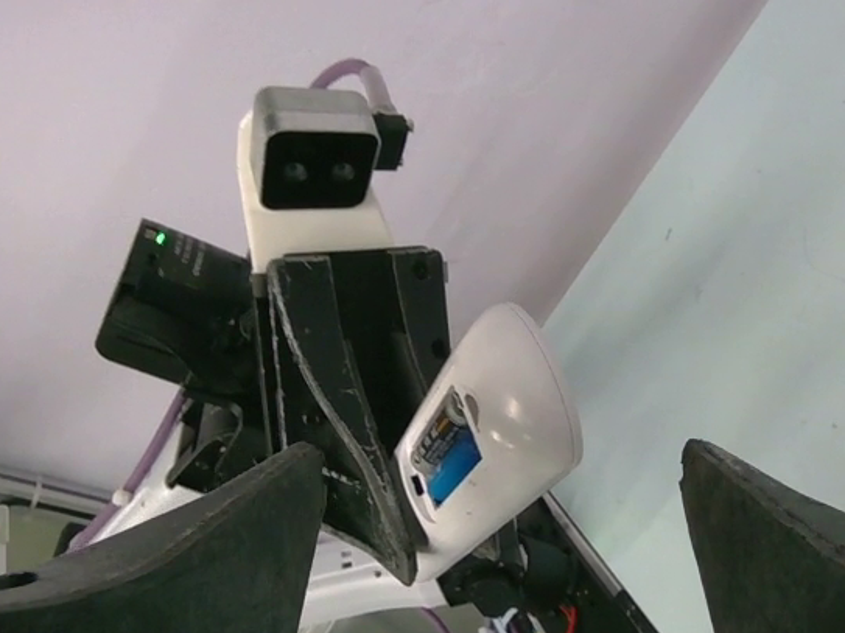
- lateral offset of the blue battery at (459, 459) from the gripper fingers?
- 1.1 centimeters left
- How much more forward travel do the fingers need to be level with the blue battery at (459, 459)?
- About 1.3 centimeters
